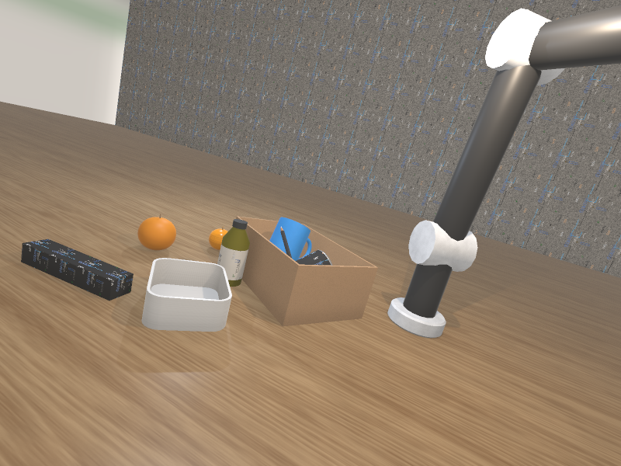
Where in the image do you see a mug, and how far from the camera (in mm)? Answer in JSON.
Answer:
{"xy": [293, 237], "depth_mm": 768}

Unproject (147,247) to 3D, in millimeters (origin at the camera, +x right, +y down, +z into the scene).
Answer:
(-377, 33, 766)

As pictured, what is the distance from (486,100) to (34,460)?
0.797m

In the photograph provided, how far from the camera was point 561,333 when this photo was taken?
0.968 meters

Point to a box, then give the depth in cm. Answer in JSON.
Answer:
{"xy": [78, 269], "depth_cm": 54.7}

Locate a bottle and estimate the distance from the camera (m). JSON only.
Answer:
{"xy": [234, 252], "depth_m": 0.684}

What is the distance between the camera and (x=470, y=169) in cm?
64.2

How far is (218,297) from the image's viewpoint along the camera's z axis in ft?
2.088

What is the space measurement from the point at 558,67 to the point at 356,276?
19.25 inches

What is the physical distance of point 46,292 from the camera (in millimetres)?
517

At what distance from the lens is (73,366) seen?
0.390 metres

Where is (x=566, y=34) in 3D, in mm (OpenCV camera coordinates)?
(382, -296, 495)

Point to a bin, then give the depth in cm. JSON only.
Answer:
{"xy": [186, 285], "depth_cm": 65.0}

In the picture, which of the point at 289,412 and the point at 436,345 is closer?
the point at 289,412

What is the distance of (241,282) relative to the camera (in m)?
0.729

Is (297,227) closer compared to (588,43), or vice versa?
(588,43)

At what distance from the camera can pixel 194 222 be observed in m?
1.097

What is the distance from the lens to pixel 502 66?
0.585m

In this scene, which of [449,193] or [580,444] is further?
[449,193]

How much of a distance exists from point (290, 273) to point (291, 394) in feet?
0.688

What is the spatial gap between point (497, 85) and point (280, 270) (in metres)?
0.522
